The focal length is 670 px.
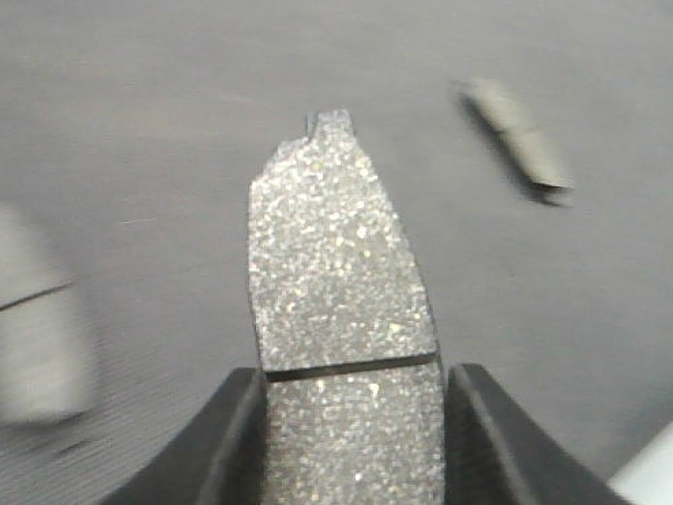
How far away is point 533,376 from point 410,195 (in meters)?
0.134

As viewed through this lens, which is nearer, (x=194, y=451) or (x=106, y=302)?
(x=194, y=451)

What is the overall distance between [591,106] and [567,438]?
0.304m

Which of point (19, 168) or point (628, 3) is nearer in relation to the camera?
point (19, 168)

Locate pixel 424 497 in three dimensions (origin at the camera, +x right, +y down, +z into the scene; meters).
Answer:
(0.015, 0.042, 0.117)

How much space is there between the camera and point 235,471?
0.091 metres

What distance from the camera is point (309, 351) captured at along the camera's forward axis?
0.416ft

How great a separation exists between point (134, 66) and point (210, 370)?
18.7 centimetres

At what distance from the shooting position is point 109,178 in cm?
35.0

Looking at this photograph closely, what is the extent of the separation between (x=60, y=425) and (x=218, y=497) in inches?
9.03

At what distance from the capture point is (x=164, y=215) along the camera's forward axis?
35.1 centimetres

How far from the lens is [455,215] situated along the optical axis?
0.436m

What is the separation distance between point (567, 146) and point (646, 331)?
6.12 inches

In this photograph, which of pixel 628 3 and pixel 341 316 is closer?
pixel 341 316

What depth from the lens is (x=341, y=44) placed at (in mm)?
476

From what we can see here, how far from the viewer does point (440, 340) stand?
1.252 ft

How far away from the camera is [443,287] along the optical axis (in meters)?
0.402

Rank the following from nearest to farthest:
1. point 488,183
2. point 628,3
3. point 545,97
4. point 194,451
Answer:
point 194,451 < point 488,183 < point 545,97 < point 628,3

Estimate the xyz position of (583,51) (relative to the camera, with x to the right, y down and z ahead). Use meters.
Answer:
(0.226, -0.184, 0.608)

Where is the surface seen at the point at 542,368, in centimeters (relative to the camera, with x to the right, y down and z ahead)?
(12.5, 7.0, 40.4)

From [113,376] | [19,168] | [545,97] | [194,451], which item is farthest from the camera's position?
[545,97]

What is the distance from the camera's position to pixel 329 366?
12.6cm

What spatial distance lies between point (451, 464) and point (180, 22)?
37.8cm
